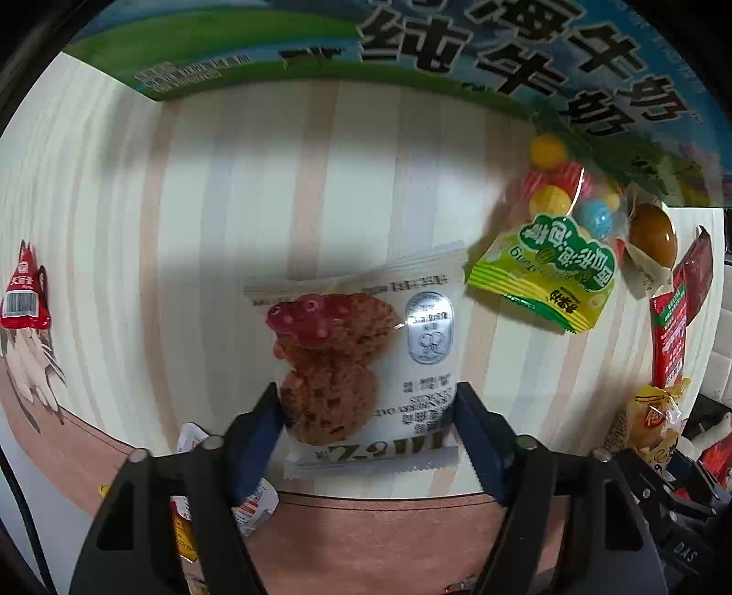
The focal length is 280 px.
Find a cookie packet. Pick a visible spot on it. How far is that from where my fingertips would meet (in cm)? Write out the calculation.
Where the fingertips would meet: pixel (364, 383), depth ~ 13.1 cm
Cookie packet: pixel (367, 368), depth ~ 9.1 cm
Forward = object depth - fingertip depth = 9.1 - 13.1 = -4.0 cm
Right of the fingertips ~ 0.1 cm
Down from the fingertips ~ -1.5 cm
Straight-line distance = sqrt(forward**2 + right**2 + down**2) = sqrt((-4.0)**2 + 0.1**2 + (-1.5)**2) = 4.3 cm
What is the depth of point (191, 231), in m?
0.099
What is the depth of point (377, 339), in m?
0.089
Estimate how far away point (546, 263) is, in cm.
8.9
